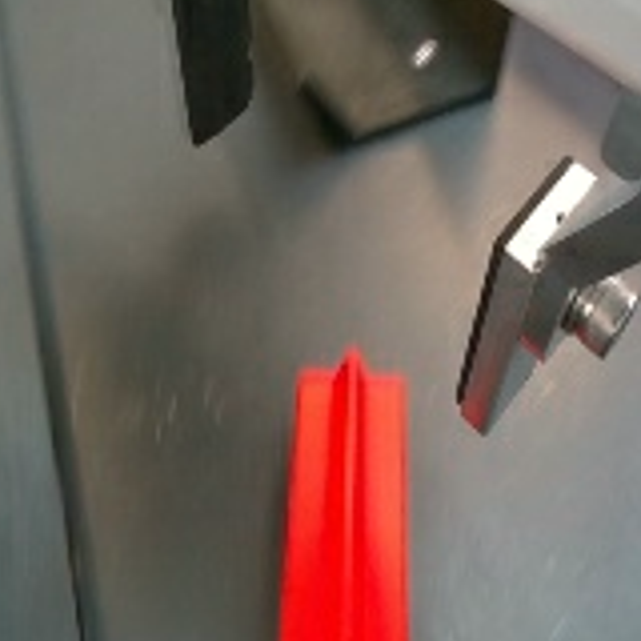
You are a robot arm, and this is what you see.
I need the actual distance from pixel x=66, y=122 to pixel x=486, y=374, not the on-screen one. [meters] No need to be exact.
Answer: 0.25 m
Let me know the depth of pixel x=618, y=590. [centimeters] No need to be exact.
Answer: 20 cm
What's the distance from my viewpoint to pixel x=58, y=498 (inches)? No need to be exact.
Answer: 8 in
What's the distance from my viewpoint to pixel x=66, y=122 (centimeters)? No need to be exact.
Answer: 30 cm
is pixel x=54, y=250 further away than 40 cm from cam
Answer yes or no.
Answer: No
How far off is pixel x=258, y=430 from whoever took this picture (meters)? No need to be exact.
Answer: 0.22 m
